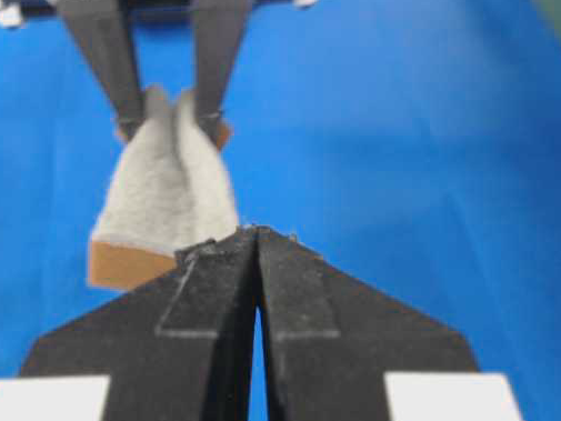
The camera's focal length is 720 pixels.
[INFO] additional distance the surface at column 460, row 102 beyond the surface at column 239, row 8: 31 cm.
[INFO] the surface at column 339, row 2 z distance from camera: 73 cm.
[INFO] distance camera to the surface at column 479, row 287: 47 cm.
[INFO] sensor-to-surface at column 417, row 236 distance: 50 cm.
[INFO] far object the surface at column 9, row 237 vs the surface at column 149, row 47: The surface at column 149, row 47.
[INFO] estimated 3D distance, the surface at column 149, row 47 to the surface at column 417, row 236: 32 cm.
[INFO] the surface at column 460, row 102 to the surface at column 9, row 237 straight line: 37 cm.
